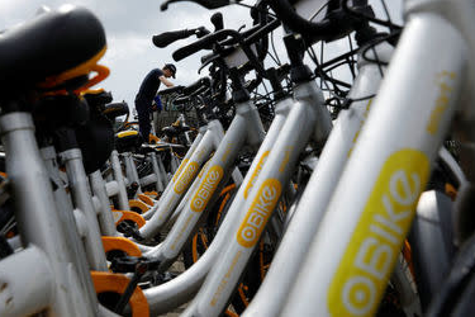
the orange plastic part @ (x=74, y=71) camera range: 654 millimetres
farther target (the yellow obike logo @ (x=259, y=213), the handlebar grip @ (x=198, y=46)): the handlebar grip
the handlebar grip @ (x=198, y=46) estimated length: 132 millimetres
